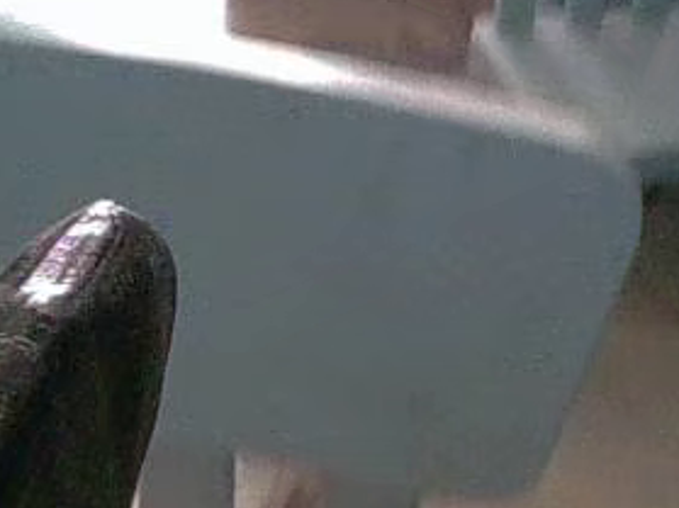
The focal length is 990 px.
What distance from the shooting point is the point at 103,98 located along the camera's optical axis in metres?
0.396

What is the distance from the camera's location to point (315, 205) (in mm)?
396

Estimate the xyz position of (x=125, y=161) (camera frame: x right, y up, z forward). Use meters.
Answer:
(-0.086, 0.038, 0.406)

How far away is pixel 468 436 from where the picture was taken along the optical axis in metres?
0.437

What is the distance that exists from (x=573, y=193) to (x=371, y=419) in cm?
14.1

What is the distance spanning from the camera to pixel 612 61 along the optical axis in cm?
110.1

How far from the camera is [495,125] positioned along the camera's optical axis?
366 millimetres

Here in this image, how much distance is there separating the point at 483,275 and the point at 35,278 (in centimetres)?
32.4

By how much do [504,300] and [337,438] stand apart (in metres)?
0.108

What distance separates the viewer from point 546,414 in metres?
0.422

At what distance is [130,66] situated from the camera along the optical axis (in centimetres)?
38.8

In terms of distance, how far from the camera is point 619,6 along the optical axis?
48.16 inches

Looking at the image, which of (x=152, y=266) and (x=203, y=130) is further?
(x=203, y=130)

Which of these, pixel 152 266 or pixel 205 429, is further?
pixel 205 429

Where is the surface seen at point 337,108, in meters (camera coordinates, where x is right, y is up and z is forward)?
(0.000, 0.056, 0.376)

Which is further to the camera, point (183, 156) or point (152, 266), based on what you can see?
point (183, 156)

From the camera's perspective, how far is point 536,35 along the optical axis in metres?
1.139

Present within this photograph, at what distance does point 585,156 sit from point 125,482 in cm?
29.9

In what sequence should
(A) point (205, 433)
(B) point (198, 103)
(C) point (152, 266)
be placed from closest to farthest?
(C) point (152, 266), (B) point (198, 103), (A) point (205, 433)

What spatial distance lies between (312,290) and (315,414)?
0.065 metres

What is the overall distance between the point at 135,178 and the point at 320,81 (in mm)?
89

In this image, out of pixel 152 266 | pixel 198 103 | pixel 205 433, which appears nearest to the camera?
pixel 152 266

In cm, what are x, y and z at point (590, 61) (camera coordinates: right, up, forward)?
(28.5, 21.9, 109.9)
